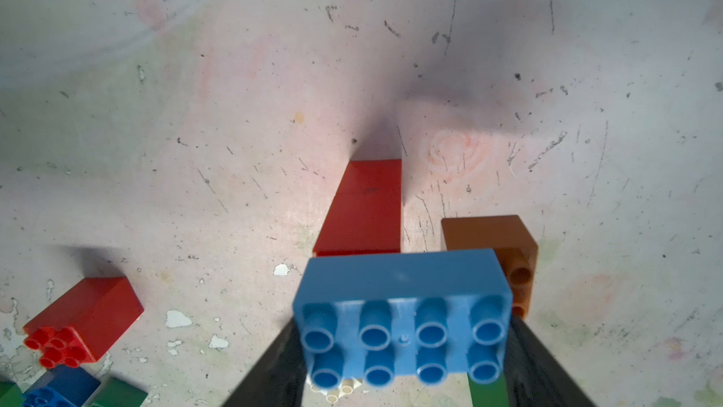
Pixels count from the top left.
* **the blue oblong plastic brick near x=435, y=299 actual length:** 59 millimeters
